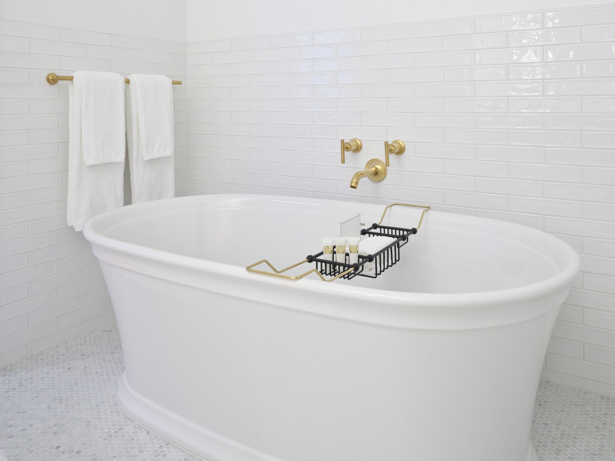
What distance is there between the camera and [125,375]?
7.14 ft

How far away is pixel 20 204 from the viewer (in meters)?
2.46

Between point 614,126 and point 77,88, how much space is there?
2407 millimetres

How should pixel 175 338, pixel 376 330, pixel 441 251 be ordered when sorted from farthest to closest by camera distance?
pixel 441 251, pixel 175 338, pixel 376 330

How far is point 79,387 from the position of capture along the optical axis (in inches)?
90.6

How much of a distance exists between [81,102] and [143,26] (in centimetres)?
74

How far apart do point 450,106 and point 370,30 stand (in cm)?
58

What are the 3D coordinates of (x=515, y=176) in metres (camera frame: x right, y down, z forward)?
(0.93, -0.24, 2.28)

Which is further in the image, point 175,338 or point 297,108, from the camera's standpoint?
point 297,108

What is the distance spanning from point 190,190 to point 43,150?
1.02 m

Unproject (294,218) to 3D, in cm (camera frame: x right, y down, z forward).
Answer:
(-7, -6, 259)

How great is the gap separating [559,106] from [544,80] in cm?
12

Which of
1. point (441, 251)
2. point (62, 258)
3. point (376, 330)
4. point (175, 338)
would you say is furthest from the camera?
point (62, 258)

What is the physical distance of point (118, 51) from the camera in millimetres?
2828

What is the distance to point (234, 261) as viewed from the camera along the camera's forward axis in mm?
2699

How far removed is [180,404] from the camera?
191 cm

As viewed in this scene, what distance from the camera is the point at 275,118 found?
9.68 ft

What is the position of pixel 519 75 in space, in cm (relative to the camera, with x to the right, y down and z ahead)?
(91, -67, 220)

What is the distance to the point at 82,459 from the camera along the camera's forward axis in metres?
1.82

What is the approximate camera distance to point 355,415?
1.48m

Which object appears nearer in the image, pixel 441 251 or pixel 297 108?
pixel 441 251

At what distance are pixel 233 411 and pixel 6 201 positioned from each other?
1535 mm

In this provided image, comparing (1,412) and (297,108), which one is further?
(297,108)
